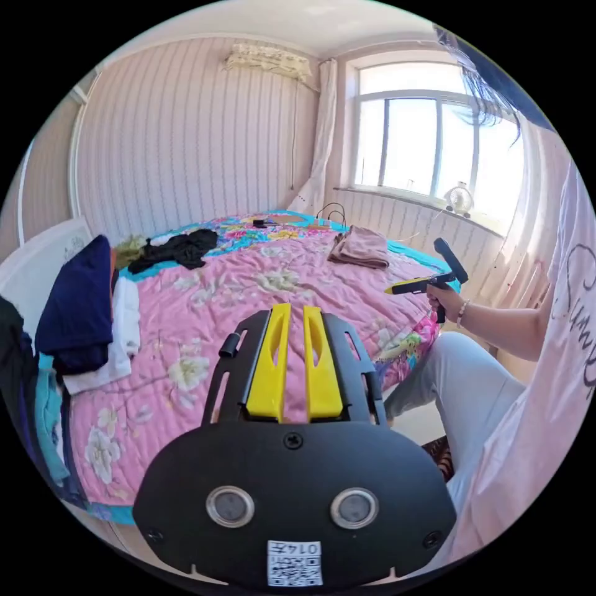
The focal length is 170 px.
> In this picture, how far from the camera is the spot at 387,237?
175.9 centimeters or so.
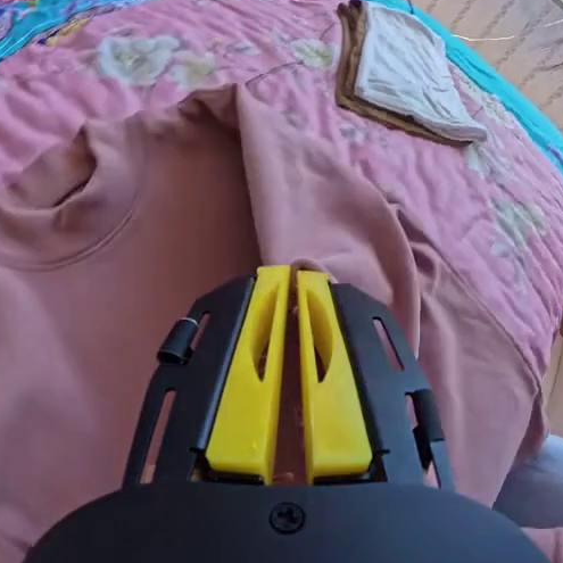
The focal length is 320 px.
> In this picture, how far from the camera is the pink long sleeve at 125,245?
26.6 centimeters or so.
